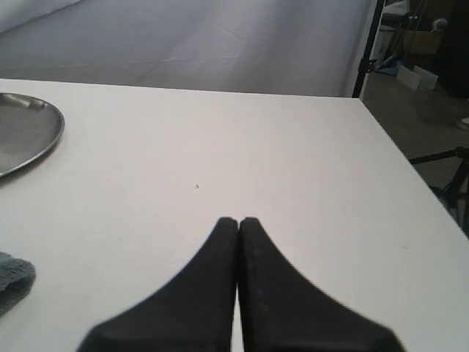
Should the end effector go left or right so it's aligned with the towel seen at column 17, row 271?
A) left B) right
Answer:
A
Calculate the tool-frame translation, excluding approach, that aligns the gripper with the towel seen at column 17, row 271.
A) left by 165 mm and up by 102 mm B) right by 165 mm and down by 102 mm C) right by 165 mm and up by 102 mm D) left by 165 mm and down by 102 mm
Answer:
D
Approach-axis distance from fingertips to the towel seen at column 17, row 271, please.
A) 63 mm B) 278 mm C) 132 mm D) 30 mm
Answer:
C
